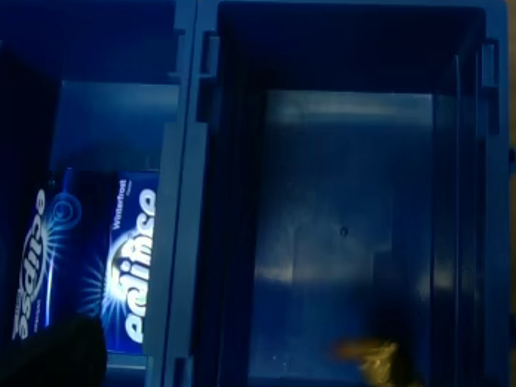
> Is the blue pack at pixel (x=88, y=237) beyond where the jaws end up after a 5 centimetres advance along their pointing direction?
Yes.
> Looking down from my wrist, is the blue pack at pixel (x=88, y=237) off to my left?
Yes.
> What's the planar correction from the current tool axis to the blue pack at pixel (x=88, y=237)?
9.9 centimetres to the left / 4.4 centimetres down.
